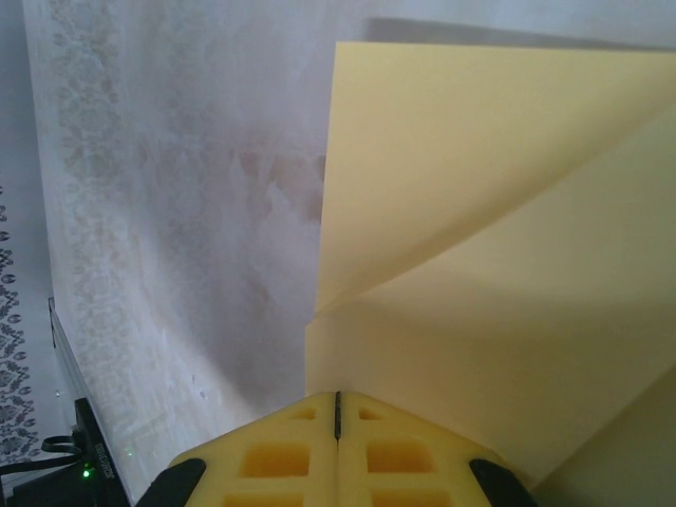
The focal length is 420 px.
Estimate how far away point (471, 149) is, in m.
0.063
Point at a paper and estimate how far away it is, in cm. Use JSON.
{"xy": [496, 289], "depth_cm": 6.4}
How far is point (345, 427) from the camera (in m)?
0.073
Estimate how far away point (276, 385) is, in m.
0.124
